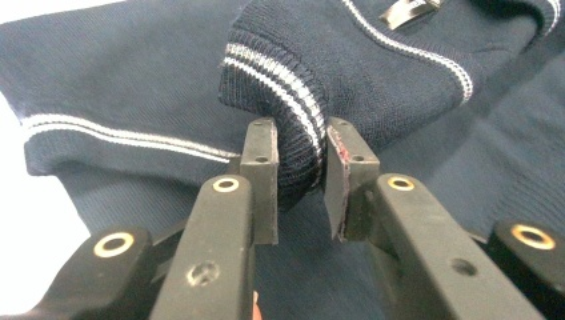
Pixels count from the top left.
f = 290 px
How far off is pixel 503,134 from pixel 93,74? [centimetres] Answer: 27.1
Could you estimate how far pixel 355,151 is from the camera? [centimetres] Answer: 9.0
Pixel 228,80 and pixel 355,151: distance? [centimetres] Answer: 6.2
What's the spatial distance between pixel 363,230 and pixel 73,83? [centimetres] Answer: 18.0
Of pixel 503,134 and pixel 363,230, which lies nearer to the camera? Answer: pixel 363,230
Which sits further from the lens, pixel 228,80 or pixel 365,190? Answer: pixel 228,80
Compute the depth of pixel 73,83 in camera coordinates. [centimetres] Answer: 16.8
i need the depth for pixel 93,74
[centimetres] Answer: 17.4
